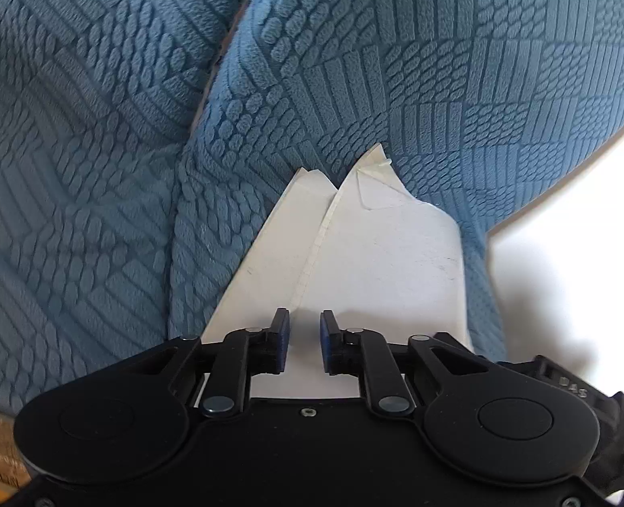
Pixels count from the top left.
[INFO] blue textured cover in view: Yes.
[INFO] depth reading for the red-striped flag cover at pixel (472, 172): Not in this picture.
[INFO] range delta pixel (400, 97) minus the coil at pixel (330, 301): No coil in this image.
